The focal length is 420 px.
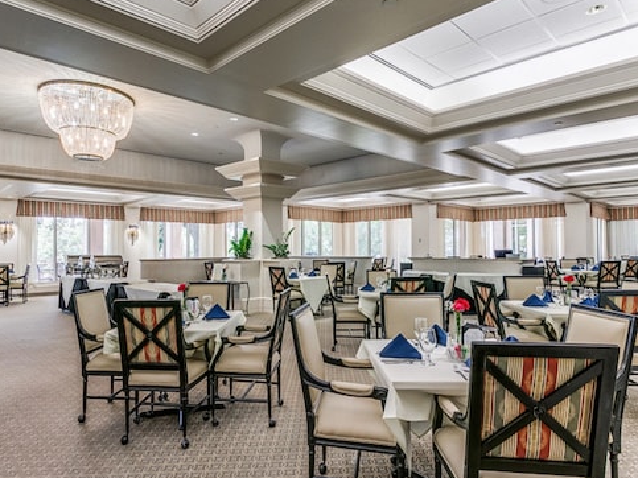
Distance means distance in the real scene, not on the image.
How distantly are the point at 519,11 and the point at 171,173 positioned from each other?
22.6 ft

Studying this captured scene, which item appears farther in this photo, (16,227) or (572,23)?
(16,227)

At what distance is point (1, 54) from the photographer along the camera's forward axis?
153 inches

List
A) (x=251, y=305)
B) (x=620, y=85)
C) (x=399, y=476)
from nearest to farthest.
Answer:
(x=399, y=476) < (x=620, y=85) < (x=251, y=305)

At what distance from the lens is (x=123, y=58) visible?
3.15 metres

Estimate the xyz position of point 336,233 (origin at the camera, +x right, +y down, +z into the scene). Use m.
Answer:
(0.63, -0.22, 16.38)

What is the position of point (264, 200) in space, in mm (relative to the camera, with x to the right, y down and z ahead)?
(-942, -664, 7184)

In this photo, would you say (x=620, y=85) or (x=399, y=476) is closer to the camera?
(x=399, y=476)

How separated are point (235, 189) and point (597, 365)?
249 inches

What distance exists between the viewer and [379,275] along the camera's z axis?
6.55m

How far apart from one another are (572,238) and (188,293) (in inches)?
498

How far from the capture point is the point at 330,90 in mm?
4284

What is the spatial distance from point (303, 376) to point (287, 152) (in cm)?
683

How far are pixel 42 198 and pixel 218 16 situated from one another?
37.2ft

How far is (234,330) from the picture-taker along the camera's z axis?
353 cm

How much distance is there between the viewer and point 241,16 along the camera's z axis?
2.83 m

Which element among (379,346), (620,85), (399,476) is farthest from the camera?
(620,85)

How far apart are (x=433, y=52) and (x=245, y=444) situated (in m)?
3.91

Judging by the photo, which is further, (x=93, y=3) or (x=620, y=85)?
(x=620, y=85)

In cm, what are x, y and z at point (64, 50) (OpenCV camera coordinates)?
(-187, -138, 298)

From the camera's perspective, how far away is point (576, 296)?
4640mm

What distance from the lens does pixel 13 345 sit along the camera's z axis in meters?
5.55

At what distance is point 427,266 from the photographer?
8.93m
